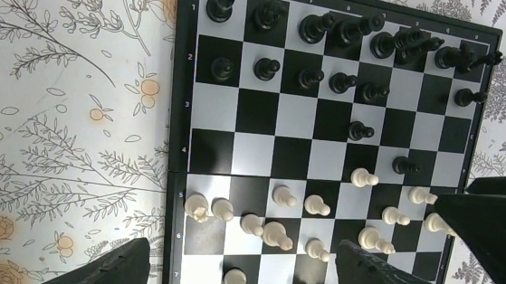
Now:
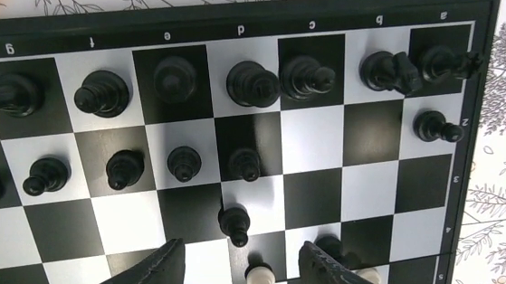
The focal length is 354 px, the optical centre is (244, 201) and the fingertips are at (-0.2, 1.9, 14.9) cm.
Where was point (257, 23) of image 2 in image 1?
[392, 14]
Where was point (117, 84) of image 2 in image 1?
[318, 25]
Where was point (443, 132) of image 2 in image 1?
[474, 97]
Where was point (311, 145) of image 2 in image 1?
[403, 94]
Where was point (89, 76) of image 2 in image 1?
[306, 17]
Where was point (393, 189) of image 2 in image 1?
[439, 134]
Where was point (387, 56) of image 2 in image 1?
[453, 48]
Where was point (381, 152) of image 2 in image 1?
[437, 108]
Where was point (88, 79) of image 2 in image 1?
[308, 17]
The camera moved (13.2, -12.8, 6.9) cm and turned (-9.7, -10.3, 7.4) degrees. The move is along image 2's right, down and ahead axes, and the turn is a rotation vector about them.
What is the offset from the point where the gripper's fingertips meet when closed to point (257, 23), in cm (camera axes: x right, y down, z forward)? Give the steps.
In image 1: (392, 14)
Lens distortion: small
Corrected for the turn = (392, 14) rotated by (9.7, 10.3, -7.4) degrees = (462, -124)
Disparity in x = 462 - 257 = 205 px
Pixels from centre = 462 - 244 = 218 px
Depth = (focal length · move right - pixels from centre · move ahead) / disparity = (354 · 13.2 - 218 · 6.9) / 205 = (4672.8 - 1504.2) / 205 = 3168.6 / 205 = 15.5 cm
Right of the camera = (x - centre x) · depth / focal length = (257 - 244) · 15.5 / 354 = 0.6 cm
Down from the camera = (y - centre y) · depth / focal length = (23 - 201) · 15.5 / 354 = -7.8 cm
From the fingertips = (right, down, depth) - fingertips = (0.6, -7.8, 15.5) - (-0.2, 1.9, 14.9) = (0.8, -9.7, 0.6) cm
Between the fingers? no
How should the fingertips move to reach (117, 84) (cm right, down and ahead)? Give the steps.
In image 1: (318, 25)
Lens distortion: small
Corrected for the turn = (318, 25) rotated by (9.7, 10.3, -7.4) degrees = (368, -85)
Disparity in x = 368 - 117 = 251 px
Pixels from centre = 368 - 244 = 124 px
Depth = (focal length · move right - pixels from centre · move ahead) / disparity = (354 · 13.2 - 124 · 6.9) / 251 = (4672.8 - 855.6) / 251 = 3817.2 / 251 = 15.2 cm
Right of the camera = (x - centre x) · depth / focal length = (117 - 244) · 15.2 / 354 = -5.5 cm
Down from the camera = (y - centre y) · depth / focal length = (84 - 201) · 15.2 / 354 = -5.0 cm
From the fingertips = (right, down, depth) - fingertips = (-5.5, -5.0, 15.2) - (-0.2, 1.9, 14.9) = (-5.3, -6.9, 0.3) cm
Between the fingers? no
